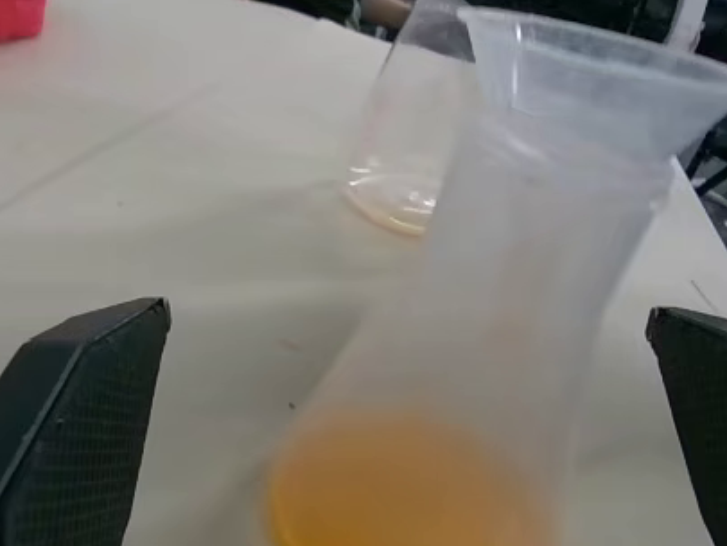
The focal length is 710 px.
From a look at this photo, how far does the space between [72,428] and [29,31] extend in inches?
19.43

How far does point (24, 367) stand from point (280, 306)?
0.212 m

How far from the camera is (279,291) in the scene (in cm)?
29.2

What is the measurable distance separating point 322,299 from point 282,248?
4.1 centimetres

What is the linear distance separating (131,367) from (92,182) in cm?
27.6

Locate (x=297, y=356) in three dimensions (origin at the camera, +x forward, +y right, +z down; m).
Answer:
(0.254, -0.024, 0.030)

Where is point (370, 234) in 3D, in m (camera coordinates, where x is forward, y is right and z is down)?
(0.359, 0.004, -0.019)

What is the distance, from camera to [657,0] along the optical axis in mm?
266

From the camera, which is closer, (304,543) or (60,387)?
(60,387)

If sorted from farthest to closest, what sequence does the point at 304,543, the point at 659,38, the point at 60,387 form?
the point at 659,38 → the point at 304,543 → the point at 60,387

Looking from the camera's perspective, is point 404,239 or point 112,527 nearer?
point 112,527

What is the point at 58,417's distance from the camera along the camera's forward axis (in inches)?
2.55

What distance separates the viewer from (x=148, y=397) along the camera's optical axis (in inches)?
3.59

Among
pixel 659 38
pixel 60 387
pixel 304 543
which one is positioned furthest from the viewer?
pixel 659 38

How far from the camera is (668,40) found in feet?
0.883

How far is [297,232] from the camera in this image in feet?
1.122

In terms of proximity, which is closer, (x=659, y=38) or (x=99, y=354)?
(x=99, y=354)

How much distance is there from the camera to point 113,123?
0.401 m

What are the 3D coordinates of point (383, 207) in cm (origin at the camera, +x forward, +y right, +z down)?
(37.5, 1.0, -3.5)

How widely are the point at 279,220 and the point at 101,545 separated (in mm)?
280

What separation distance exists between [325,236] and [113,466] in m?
0.271

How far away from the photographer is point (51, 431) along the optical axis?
0.064 meters

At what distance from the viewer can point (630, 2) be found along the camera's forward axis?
10.47 inches
